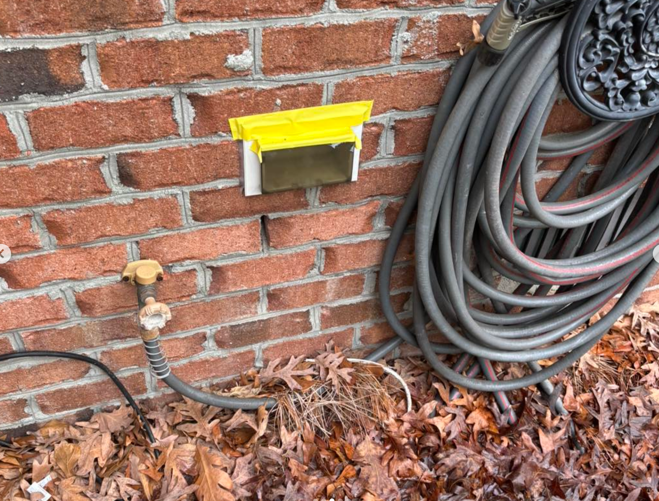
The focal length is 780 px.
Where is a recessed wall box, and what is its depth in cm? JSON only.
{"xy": [301, 147], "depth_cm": 110.3}
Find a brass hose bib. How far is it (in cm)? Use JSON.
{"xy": [148, 296], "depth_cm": 114.9}
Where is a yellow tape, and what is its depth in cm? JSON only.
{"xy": [302, 127], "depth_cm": 109.4}
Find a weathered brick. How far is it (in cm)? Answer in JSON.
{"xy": [170, 59], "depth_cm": 99.8}
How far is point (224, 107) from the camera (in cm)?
105.8
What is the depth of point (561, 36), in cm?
100.4
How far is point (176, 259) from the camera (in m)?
1.19
